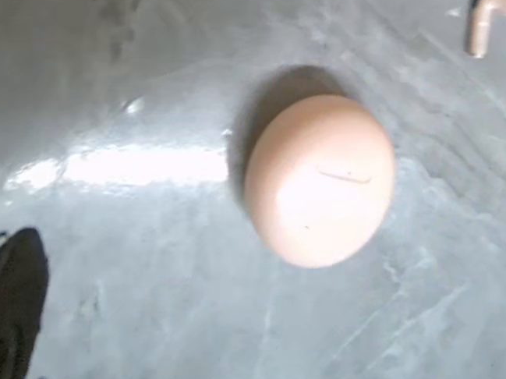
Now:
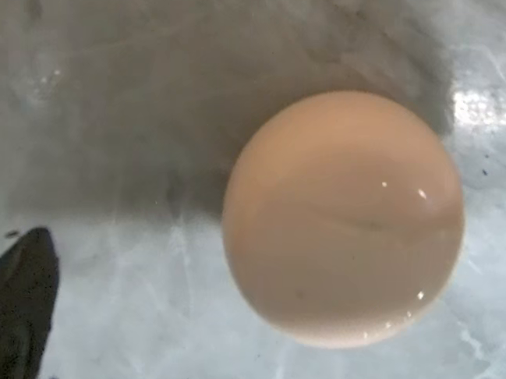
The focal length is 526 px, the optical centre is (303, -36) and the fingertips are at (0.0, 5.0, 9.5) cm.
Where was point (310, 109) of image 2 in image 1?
[303, 107]
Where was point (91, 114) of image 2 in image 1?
[149, 126]
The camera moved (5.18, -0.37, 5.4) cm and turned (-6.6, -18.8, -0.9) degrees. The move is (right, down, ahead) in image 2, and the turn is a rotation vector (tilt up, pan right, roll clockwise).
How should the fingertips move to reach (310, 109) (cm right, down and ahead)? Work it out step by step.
In image 1: (303, 107)
Lens distortion: small
With the camera's turn undone = (303, 107) rotated by (6.6, 18.8, 0.9) degrees = (478, 50)
Parallax in x = 478 − 310 = 168 px
Pixels from centre = 478 − 303 = 175 px
Depth = (focal length × move right − pixels from centre × move ahead) / parallax = (526 × 5.18 − 175 × 5.4) / 168 = (2724.68 − 945) / 168 = 1779.68 / 168 = 10.6 cm
Right of the camera ≈ 0.1 cm
Down from the camera ≈ 2.7 cm
Offset = (right, down, depth) − fingertips = (0.1, 2.7, 10.6) − (0.0, 5.0, 9.5) = (0.1, -2.3, 1.1) cm
Is that point where the fingertips would close? no
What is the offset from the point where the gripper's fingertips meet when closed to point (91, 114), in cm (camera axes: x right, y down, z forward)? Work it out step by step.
In image 1: (149, 126)
Lens distortion: small
With the camera's turn undone = (149, 126) rotated by (6.6, 18.8, 0.9) degrees = (326, 55)
Parallax in x = 326 − 91 = 235 px
Pixels from centre = 326 − 303 = 23 px
Depth = (focal length × move right − pixels from centre × move ahead) / parallax = (526 × 5.18 − 23 × 5.4) / 235 = (2724.68 − 124.2) / 235 = 2600.48 / 235 = 11.1 cm
Right of the camera ≈ -4.5 cm
Down from the camera ≈ 3.0 cm
Offset = (right, down, depth) − fingertips = (-4.5, 3.0, 11.1) − (0.0, 5.0, 9.5) = (-4.5, -2.0, 1.6) cm
Is that point where the fingertips would close? no
